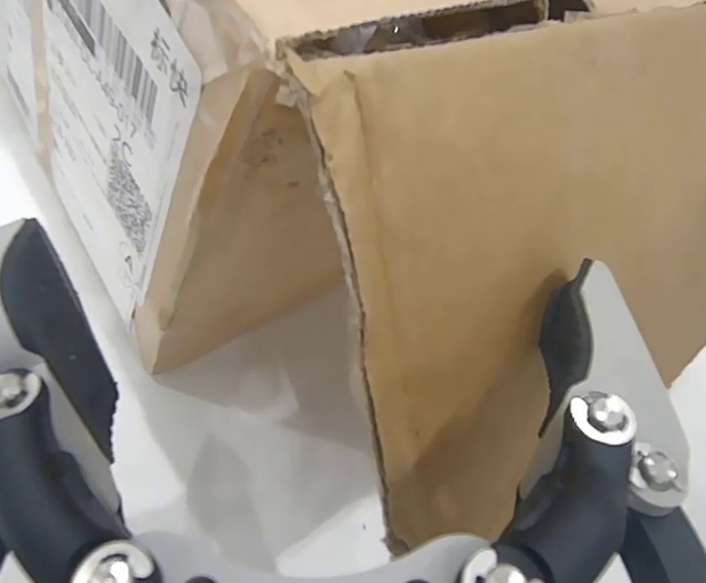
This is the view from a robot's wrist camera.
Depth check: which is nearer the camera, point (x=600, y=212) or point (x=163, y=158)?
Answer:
Point (x=163, y=158)
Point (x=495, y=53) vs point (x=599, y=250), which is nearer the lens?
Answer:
Point (x=495, y=53)
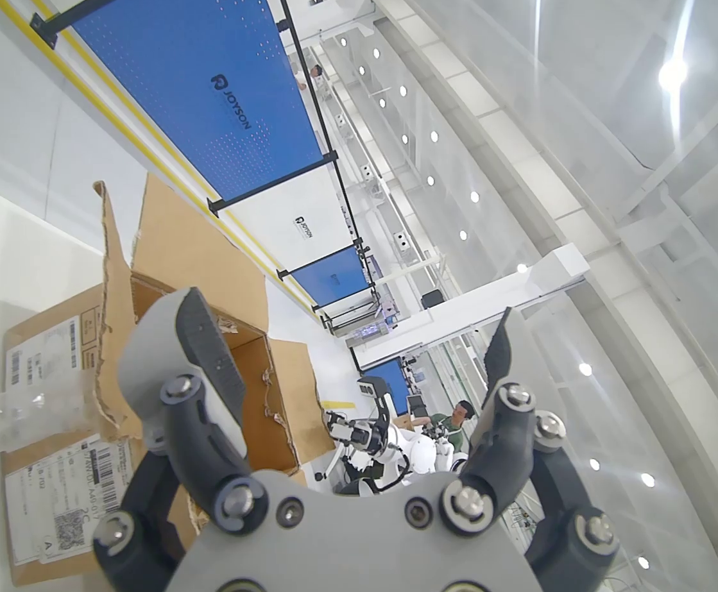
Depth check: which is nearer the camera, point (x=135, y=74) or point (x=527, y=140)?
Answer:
Point (x=135, y=74)
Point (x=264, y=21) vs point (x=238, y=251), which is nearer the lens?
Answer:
Point (x=238, y=251)
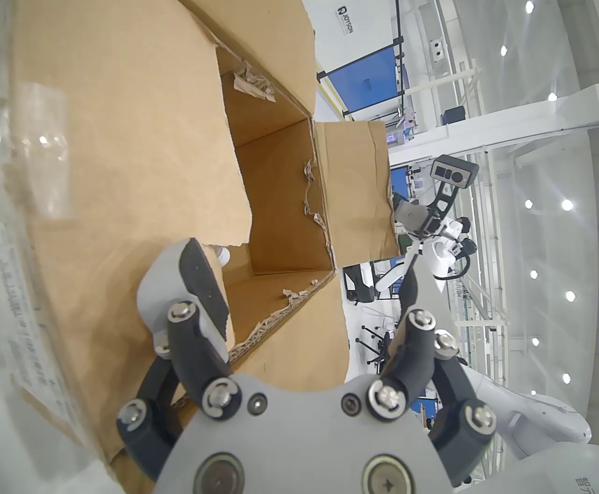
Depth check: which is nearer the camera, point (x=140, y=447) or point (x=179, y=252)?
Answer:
Point (x=140, y=447)
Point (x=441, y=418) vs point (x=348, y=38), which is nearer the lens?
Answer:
Point (x=441, y=418)
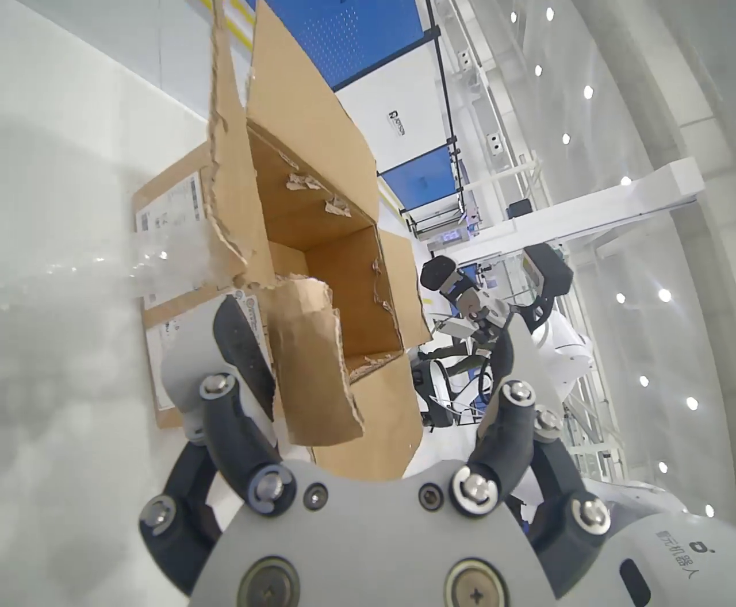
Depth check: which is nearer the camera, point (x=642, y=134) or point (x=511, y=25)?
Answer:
Point (x=642, y=134)
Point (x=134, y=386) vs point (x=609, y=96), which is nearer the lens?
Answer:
Point (x=134, y=386)
